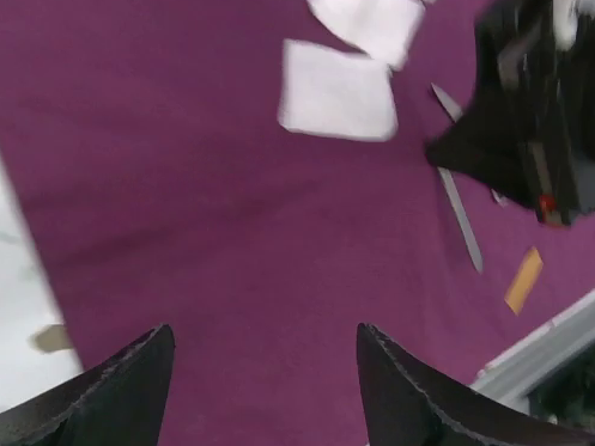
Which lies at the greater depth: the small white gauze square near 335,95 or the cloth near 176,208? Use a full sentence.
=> Given the small white gauze square near 335,95 and the cloth near 176,208, the farther one from the lens is the small white gauze square.
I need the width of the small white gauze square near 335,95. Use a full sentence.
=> Side to side, the width of the small white gauze square near 335,95 is about 4.9 centimetres.
